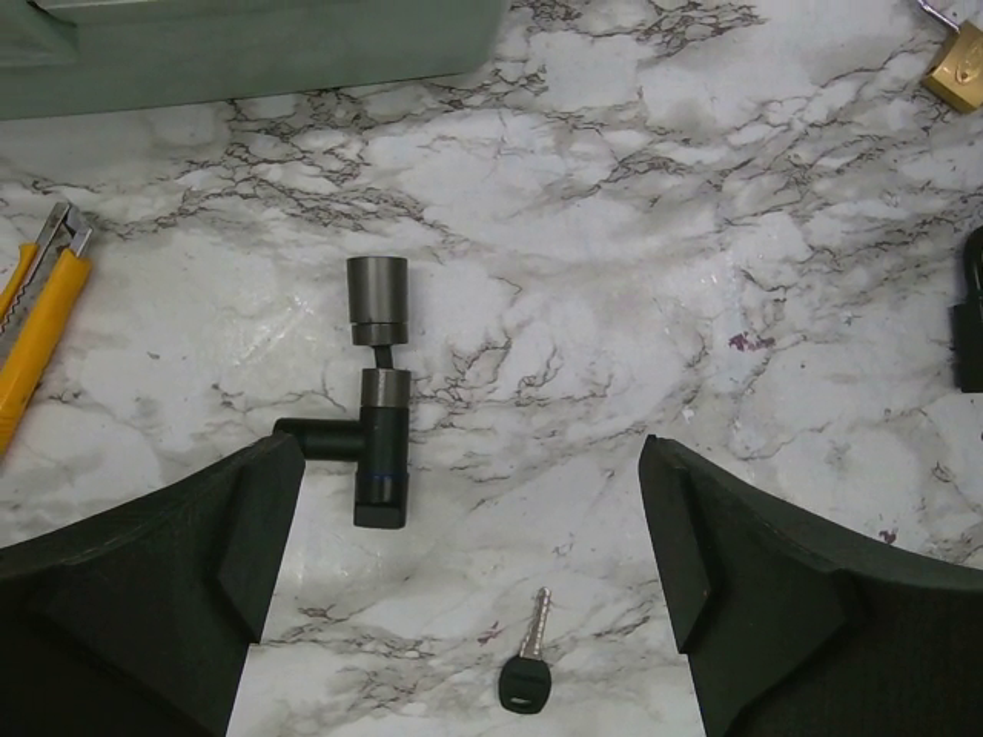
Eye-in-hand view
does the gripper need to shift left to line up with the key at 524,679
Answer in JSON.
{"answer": false}

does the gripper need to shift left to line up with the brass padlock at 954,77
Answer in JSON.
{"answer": false}

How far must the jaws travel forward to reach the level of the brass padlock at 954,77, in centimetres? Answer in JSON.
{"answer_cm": 24.0}

